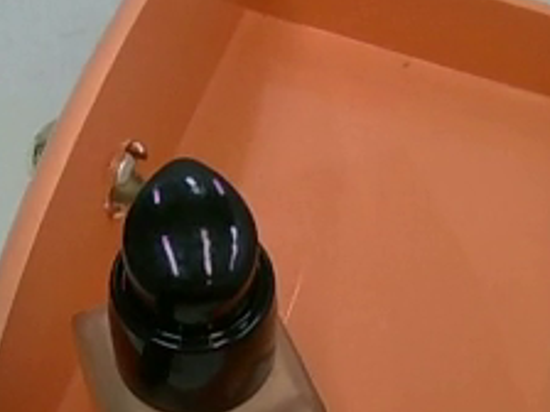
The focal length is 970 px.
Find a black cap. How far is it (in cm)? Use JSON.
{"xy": [195, 327], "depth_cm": 12.5}
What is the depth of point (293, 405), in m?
0.148
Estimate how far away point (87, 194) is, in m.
0.172
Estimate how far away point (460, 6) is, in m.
0.257
